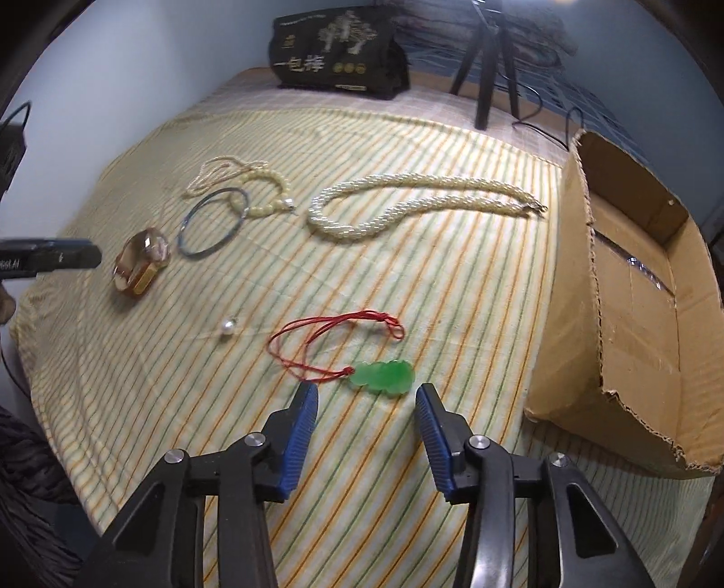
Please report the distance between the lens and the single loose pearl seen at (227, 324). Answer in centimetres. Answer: 14.6 centimetres
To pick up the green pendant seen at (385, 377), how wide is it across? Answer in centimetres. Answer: 1.6 centimetres
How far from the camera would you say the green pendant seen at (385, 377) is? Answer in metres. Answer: 0.133 metres
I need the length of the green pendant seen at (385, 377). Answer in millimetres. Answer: 33 millimetres
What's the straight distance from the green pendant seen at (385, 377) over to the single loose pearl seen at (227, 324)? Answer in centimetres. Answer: 9.3 centimetres
